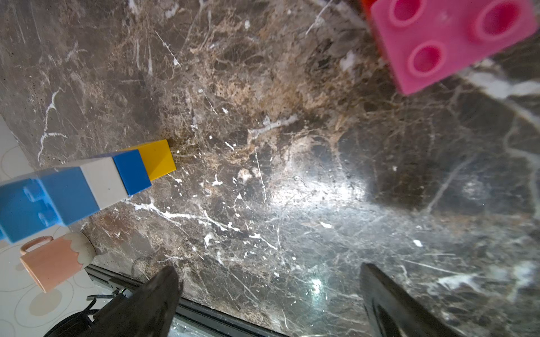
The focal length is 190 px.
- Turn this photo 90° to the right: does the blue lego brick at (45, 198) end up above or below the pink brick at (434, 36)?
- Above
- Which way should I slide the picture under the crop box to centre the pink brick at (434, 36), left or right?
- Left
